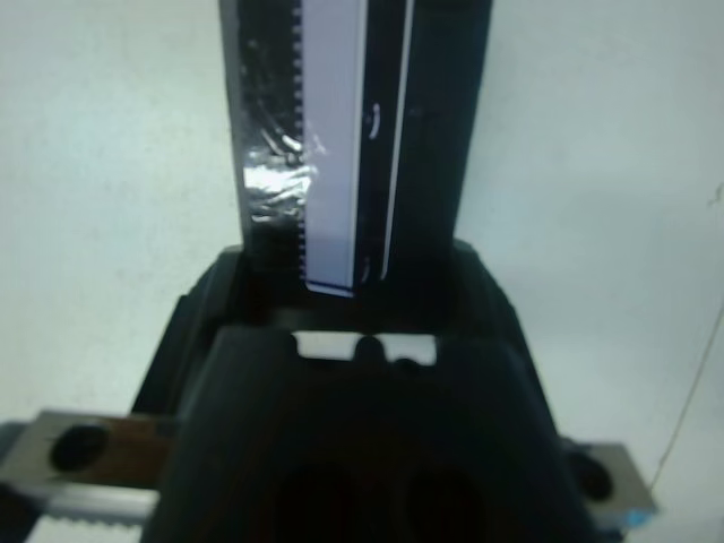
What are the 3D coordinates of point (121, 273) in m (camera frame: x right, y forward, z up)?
(-0.081, 0.120, 0.000)

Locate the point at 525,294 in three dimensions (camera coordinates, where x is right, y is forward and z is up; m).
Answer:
(0.075, 0.139, -0.009)

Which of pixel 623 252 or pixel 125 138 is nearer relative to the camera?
pixel 125 138

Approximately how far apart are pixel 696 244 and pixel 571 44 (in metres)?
0.105

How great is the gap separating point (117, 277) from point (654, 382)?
0.776 ft

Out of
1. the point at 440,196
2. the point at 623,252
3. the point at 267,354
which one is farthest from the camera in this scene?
the point at 623,252

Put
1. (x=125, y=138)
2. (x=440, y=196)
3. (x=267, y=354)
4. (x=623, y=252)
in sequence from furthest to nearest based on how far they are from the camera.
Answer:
(x=623, y=252) → (x=125, y=138) → (x=440, y=196) → (x=267, y=354)

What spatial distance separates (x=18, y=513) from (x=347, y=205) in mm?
84

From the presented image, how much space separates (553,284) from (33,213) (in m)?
0.199

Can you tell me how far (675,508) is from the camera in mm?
170

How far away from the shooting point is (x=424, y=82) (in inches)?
3.06

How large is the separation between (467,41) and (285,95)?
0.043 m

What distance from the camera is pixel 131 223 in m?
0.118

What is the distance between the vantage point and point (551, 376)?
148 mm

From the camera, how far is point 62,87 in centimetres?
10.8

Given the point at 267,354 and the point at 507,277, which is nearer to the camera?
the point at 267,354

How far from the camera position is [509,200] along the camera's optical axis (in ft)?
0.431

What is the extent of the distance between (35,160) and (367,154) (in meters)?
0.114

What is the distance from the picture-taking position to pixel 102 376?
126 mm

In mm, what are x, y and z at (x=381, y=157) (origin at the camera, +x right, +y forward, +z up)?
(9, 84, 29)

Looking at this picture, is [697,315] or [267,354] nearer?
[267,354]

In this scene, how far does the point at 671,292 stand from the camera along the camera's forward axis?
147mm

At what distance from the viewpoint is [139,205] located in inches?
4.61
